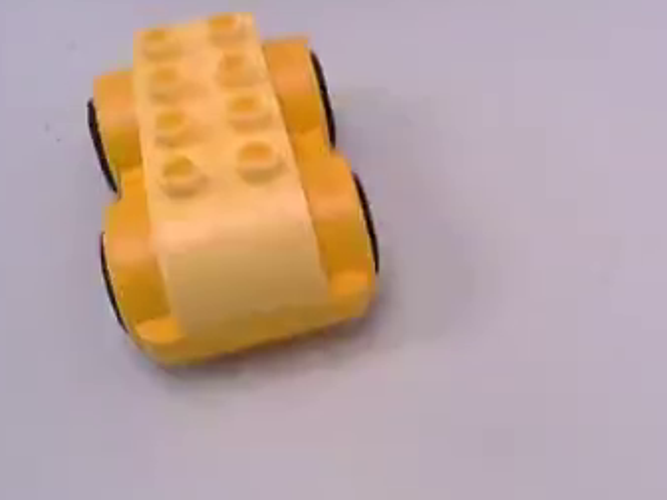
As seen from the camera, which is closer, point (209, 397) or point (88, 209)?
point (209, 397)

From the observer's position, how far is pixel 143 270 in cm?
16.7

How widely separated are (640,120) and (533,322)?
82 mm

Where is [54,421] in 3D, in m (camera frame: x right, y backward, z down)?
(-0.064, -0.180, 0.039)

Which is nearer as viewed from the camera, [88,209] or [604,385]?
[604,385]

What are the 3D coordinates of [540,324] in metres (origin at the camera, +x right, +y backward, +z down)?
(0.050, -0.184, 0.018)

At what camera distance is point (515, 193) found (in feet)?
0.697

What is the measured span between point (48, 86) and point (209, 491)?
0.155 m

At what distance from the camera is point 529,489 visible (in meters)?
0.158

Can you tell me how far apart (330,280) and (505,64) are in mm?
116

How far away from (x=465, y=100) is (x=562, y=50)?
0.040m

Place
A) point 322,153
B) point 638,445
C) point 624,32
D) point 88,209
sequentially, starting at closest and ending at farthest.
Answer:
point 638,445 → point 322,153 → point 88,209 → point 624,32

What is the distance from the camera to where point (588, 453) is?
0.162 m

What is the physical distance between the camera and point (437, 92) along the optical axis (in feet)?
0.795

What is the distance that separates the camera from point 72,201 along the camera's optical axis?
22.6 centimetres

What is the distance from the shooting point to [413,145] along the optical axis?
0.747ft

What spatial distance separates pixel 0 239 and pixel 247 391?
88 mm

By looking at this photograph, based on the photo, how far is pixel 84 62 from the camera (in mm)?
267

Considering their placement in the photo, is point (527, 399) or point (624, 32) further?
point (624, 32)

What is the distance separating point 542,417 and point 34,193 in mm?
154

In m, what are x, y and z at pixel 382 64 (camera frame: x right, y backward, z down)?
(0.016, -0.253, -0.059)

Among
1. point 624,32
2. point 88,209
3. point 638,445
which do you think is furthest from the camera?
point 624,32

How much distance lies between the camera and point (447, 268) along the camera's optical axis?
0.198 metres
